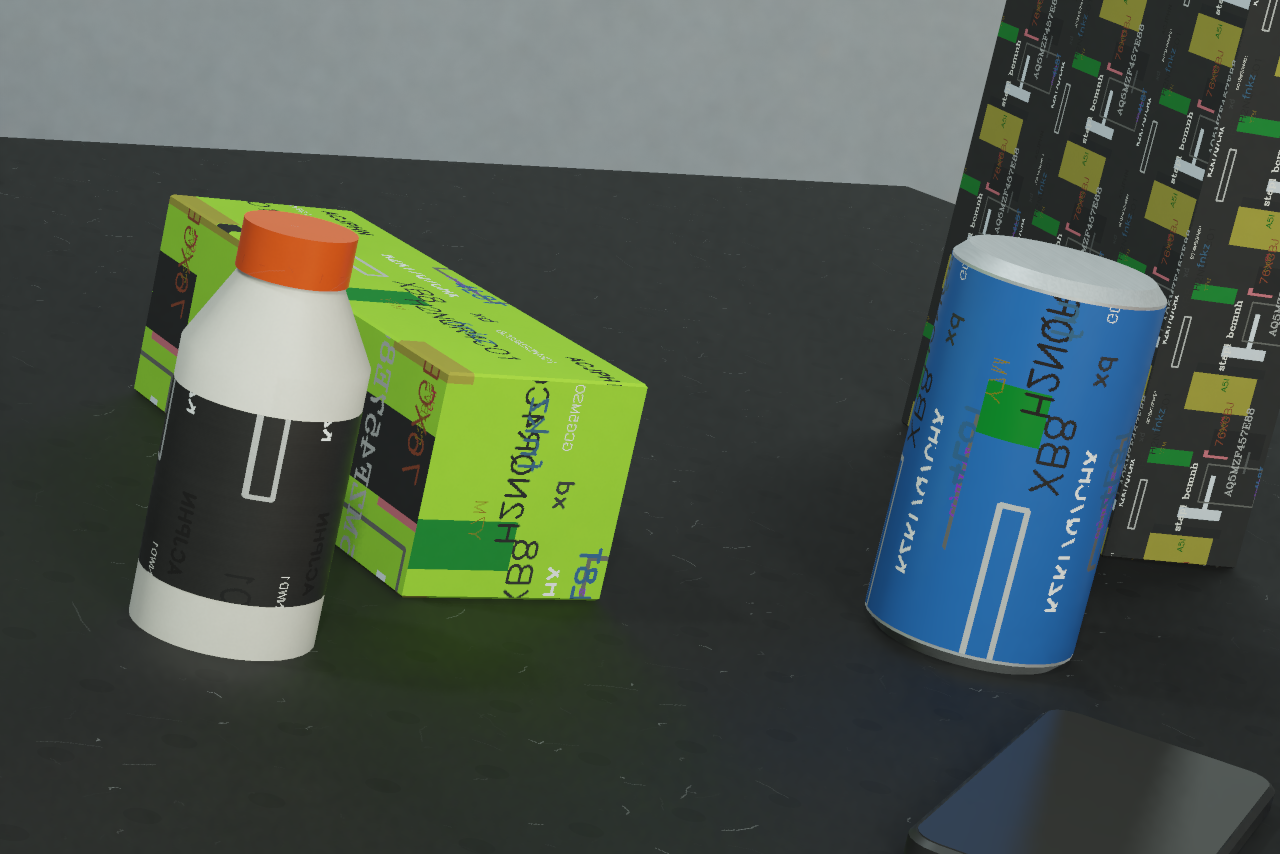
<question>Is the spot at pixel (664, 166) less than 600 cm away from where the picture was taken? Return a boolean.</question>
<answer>True</answer>
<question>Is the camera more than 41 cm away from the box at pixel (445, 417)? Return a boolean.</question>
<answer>True</answer>
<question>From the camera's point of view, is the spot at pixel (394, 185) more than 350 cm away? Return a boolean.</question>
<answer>False</answer>
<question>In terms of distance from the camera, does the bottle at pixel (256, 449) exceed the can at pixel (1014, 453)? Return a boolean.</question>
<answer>False</answer>
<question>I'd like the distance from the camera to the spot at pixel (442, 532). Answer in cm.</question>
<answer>91.1 cm</answer>
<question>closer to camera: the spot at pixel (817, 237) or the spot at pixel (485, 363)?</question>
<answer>The spot at pixel (485, 363)</answer>
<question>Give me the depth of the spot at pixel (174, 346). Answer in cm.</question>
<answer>103.6 cm</answer>
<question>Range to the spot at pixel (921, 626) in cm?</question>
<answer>96.6 cm</answer>
